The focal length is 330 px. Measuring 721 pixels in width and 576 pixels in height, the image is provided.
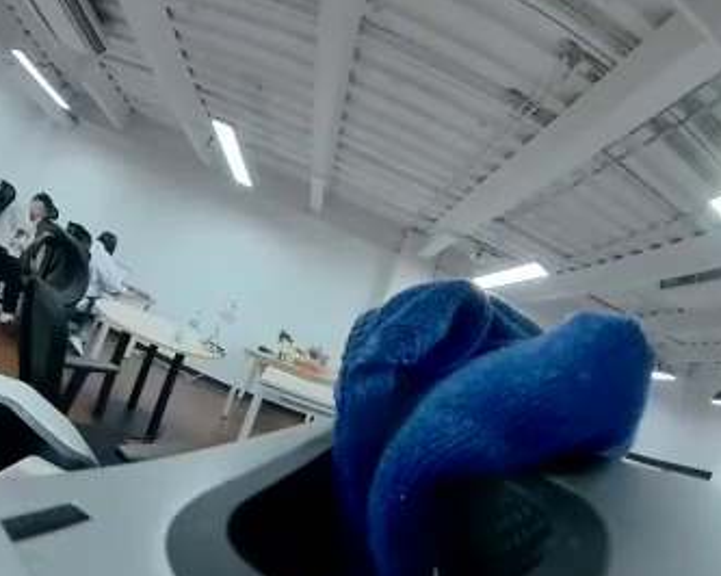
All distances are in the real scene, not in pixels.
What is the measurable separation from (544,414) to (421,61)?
88.55 inches

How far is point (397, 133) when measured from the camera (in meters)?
2.543

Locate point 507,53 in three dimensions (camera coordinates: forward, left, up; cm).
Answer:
(144.8, -80.9, 132.0)

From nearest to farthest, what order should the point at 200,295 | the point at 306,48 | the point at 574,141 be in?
the point at 574,141 < the point at 306,48 < the point at 200,295

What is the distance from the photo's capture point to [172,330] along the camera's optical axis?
7.437 feet

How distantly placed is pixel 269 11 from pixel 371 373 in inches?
102.70

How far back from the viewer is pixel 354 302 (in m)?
4.035

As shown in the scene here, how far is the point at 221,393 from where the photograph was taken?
369.9 cm

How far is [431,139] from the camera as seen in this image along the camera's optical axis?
2.452 meters

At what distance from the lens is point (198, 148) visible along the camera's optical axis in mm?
3615

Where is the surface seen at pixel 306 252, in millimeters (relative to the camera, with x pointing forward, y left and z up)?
(3993, 668, 432)

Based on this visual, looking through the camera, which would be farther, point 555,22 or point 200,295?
point 200,295

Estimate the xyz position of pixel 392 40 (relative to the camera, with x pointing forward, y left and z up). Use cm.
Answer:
(167.0, -16.8, 151.6)

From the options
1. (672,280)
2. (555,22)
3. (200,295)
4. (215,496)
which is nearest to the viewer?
(215,496)

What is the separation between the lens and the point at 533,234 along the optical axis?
3203 mm

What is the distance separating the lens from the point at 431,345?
0.085 meters

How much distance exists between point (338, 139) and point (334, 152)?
14.2cm

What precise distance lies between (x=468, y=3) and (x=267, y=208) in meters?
3.224

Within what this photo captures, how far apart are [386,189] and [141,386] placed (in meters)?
2.967

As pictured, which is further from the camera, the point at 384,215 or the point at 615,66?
the point at 384,215

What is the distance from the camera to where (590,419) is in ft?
0.210

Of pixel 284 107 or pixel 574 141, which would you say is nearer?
pixel 574 141

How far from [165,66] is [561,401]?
3.604 metres
